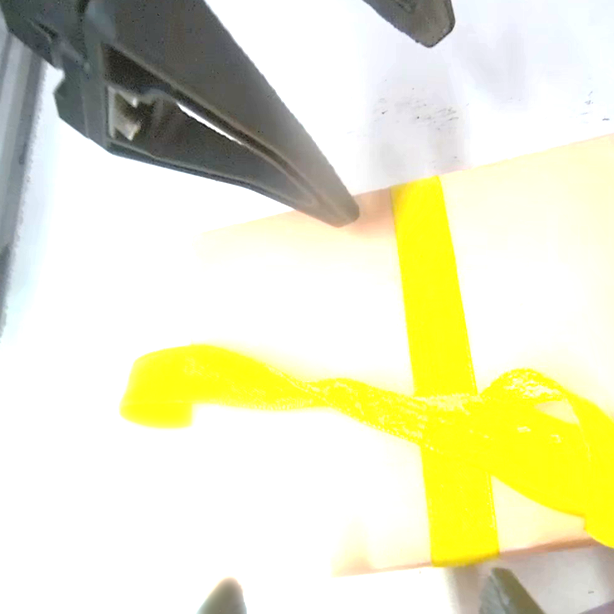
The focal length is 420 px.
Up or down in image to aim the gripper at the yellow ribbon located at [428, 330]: up
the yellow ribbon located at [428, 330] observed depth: 6.1 inches
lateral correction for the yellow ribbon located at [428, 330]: right
